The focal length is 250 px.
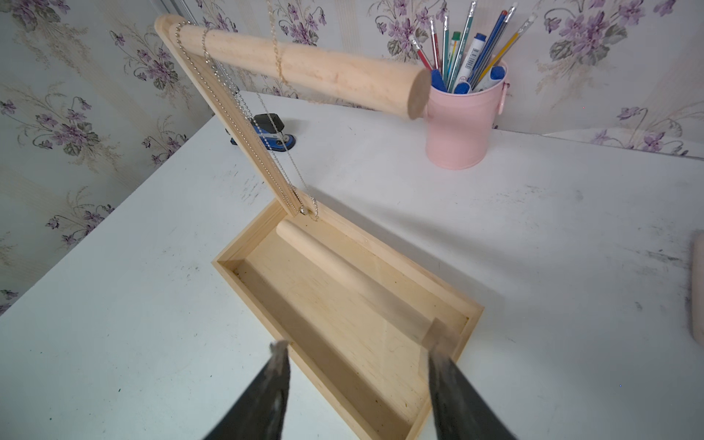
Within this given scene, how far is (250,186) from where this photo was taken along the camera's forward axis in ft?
1.495

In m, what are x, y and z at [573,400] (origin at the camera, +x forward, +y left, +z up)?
(0.216, -0.192, -0.149)

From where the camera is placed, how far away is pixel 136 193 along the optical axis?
0.517 m

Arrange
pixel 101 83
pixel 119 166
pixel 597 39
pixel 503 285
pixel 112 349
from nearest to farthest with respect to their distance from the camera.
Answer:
pixel 503 285 → pixel 597 39 → pixel 112 349 → pixel 101 83 → pixel 119 166

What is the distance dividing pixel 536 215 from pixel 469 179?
9.3 cm

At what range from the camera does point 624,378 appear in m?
0.216

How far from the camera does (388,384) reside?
0.814 feet

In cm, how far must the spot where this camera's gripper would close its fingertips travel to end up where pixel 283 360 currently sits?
2.7

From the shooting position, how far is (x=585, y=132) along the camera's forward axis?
37.3 centimetres

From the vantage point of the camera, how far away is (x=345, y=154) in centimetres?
44.7

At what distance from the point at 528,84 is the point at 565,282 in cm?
27.0

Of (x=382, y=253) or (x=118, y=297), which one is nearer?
(x=382, y=253)

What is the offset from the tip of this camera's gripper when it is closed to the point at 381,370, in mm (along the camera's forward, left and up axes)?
(160, -28, -96)

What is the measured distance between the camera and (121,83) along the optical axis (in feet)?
1.737

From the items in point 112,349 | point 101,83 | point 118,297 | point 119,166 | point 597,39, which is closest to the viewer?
point 597,39

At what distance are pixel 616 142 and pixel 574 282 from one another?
24.3cm

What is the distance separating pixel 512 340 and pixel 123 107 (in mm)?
805

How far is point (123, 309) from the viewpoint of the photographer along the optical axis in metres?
0.368

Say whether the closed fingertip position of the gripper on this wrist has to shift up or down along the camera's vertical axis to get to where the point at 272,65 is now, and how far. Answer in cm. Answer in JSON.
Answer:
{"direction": "up", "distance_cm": 12.6}

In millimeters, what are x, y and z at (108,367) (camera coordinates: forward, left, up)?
(324, 323, -183)

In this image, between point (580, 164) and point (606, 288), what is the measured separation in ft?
0.543

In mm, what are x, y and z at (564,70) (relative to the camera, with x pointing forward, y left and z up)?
(335, -286, 188)

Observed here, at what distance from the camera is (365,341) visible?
0.897 ft

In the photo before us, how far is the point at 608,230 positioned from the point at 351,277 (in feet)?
1.056

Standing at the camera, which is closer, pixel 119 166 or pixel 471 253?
pixel 471 253

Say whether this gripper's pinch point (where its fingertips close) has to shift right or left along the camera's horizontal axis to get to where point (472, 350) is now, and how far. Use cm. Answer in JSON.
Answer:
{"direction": "right", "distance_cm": 12.0}

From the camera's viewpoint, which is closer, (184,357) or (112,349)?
(184,357)
